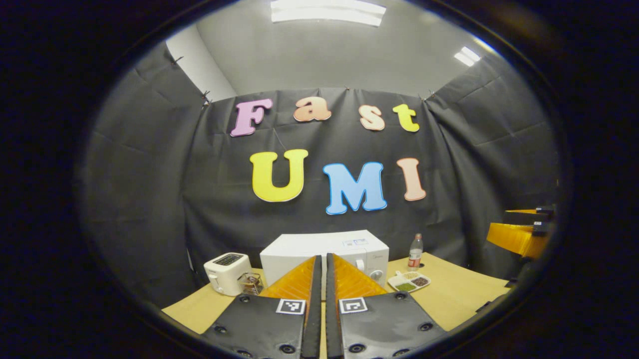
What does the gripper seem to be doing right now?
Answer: Facing the white appliance, holding nothing visible.
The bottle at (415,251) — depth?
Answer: Estimated at 60.9 centimeters.
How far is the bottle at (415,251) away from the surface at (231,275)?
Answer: Somewhere around 83.6 centimeters.
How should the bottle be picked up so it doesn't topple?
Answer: Grip it gently around its middle.
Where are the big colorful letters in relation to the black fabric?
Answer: The letters are on the black fabric, above the table.
